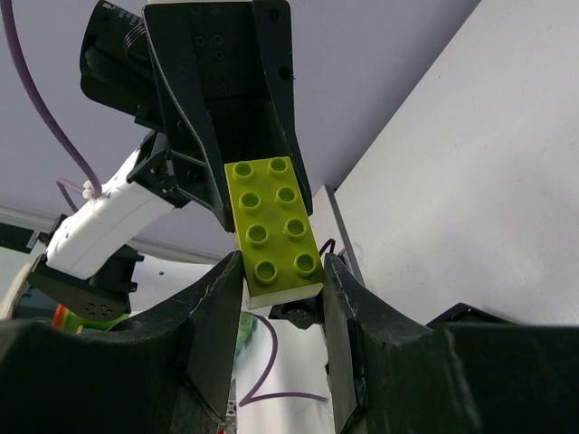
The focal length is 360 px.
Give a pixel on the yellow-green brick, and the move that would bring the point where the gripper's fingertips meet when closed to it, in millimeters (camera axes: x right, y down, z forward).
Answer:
(271, 226), offset (-5, -14, 0)

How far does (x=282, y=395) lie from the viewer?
0.619 m

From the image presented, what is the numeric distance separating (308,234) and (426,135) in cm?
47.6

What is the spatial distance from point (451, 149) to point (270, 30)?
0.390 metres

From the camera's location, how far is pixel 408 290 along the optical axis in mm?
497

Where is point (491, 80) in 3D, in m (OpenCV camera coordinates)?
(0.263, -0.182, 0.475)

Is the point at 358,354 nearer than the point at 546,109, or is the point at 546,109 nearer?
the point at 358,354

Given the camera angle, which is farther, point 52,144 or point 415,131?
point 52,144

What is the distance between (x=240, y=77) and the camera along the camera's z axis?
204 millimetres

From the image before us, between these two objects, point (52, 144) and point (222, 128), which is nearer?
point (222, 128)

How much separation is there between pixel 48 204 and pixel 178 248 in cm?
28.4

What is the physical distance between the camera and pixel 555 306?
0.329m

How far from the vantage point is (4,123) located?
615mm

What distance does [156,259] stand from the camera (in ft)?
1.629

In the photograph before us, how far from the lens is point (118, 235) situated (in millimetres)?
384

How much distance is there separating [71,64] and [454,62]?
0.609m

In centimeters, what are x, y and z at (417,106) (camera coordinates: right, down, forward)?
(20.5, -18.4, 60.0)

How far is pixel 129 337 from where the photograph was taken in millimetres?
61
